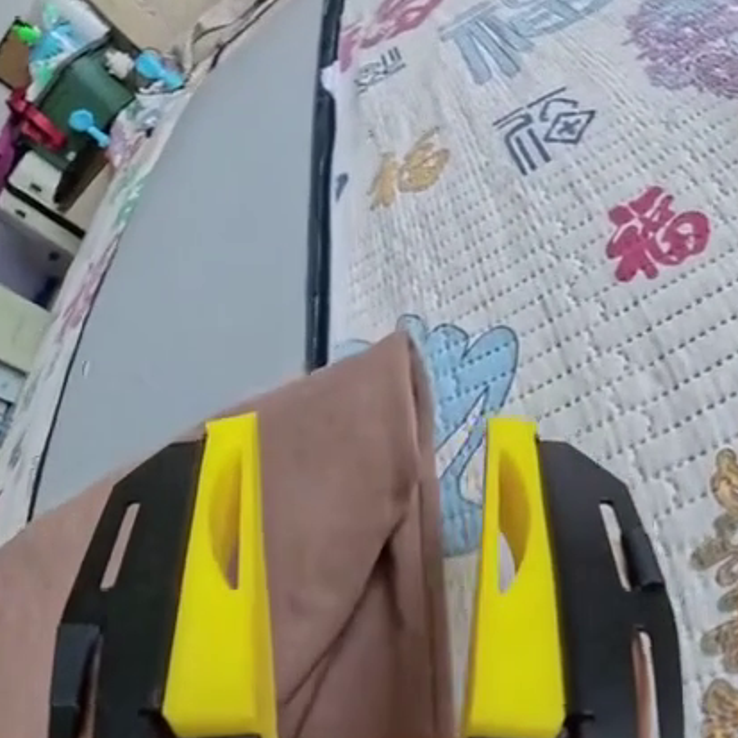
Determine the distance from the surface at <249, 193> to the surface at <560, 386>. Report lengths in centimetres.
Close to 39.4 cm.
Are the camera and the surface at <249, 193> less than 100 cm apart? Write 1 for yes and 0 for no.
1
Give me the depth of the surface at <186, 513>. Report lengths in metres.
Maybe 0.085 m.
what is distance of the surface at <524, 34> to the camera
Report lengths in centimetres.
I'd estimate 35.7 cm.
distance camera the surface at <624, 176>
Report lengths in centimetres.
I'd say 23.2 cm.
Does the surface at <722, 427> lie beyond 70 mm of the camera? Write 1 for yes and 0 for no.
1
